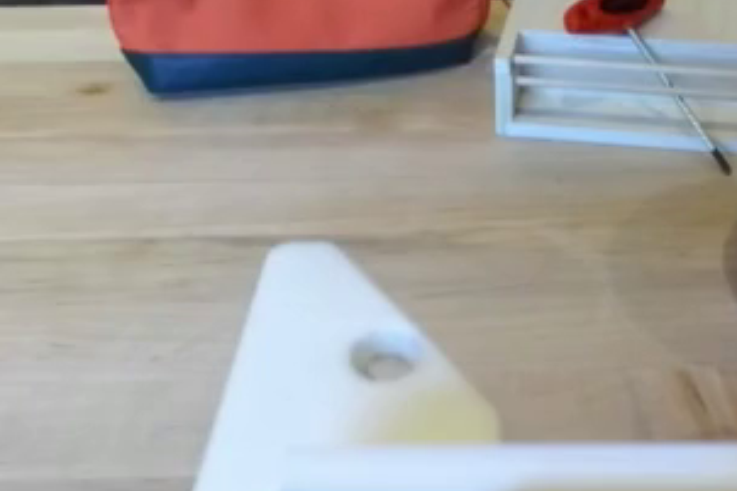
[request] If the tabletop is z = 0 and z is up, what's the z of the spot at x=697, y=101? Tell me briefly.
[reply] Relative to the tabletop, the height of the spot at x=697, y=101 is 2 centimeters.
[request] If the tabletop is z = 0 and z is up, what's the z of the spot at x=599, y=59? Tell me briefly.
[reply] The spot at x=599, y=59 is 4 centimeters above the tabletop.
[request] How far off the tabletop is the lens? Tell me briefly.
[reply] The camera is 29 centimeters above the tabletop.
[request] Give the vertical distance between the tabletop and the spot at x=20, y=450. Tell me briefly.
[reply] Relative to the tabletop, the height of the spot at x=20, y=450 is 0 centimeters.
